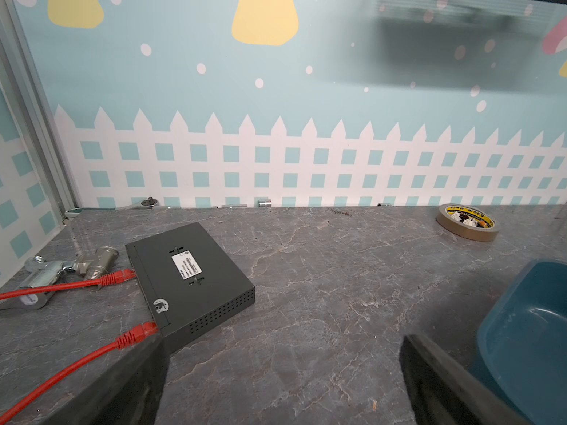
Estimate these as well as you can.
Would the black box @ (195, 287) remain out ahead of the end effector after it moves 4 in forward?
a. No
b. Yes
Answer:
b
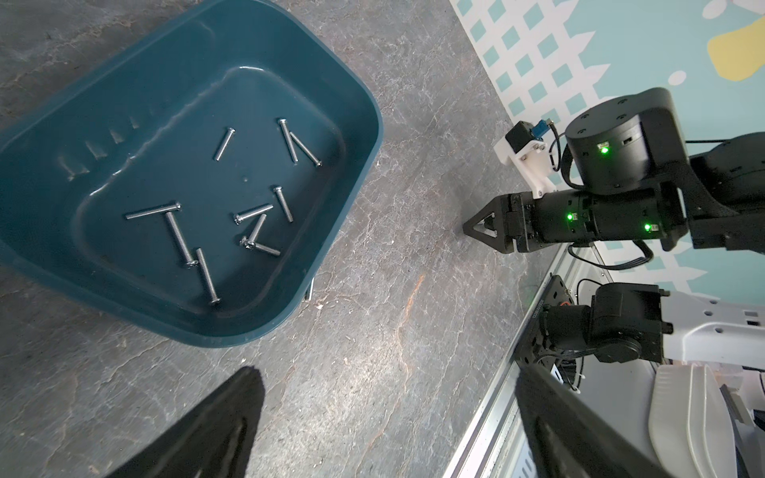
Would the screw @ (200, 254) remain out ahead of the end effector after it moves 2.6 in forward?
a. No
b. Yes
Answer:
b
